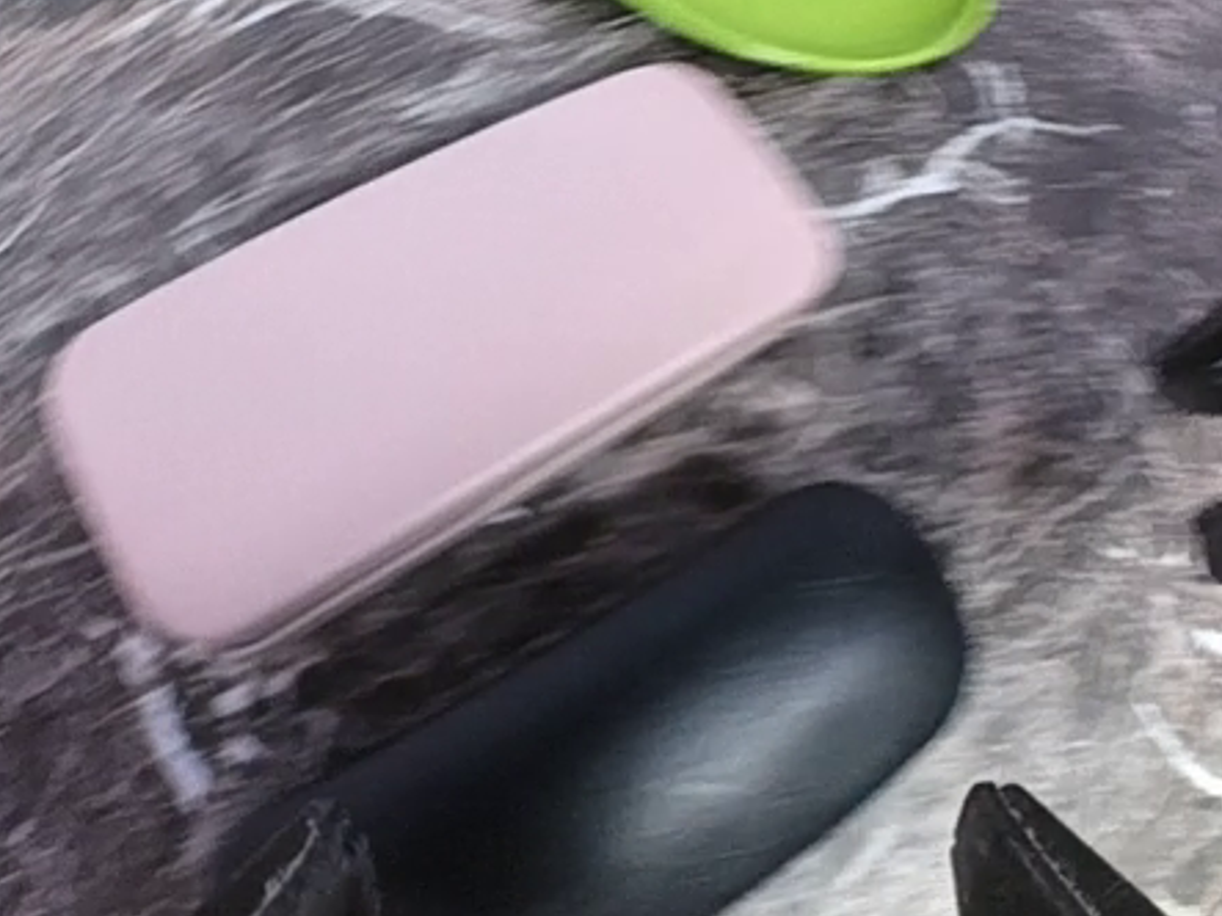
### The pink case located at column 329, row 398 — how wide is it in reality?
Something like 7.0 centimeters.

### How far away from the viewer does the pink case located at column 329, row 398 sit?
It's 17.0 centimeters away.

